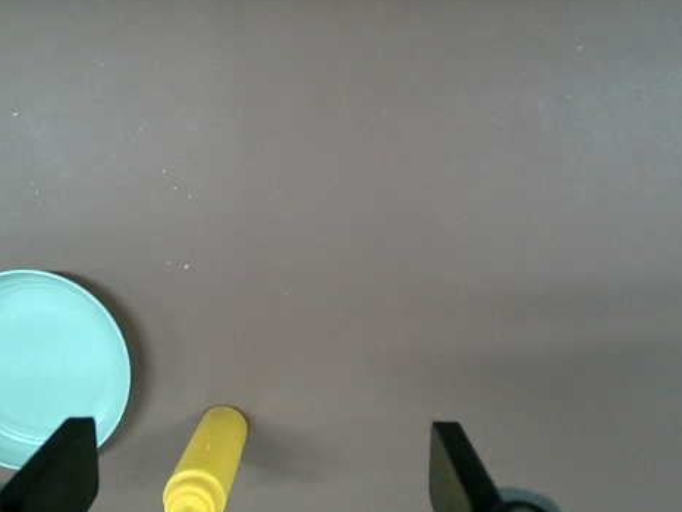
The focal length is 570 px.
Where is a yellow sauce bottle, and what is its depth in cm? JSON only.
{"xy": [197, 489], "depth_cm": 42.2}
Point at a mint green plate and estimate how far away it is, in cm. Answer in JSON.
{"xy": [28, 352], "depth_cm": 56.2}
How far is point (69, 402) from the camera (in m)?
0.564
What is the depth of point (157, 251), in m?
0.556
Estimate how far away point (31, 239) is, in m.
0.561
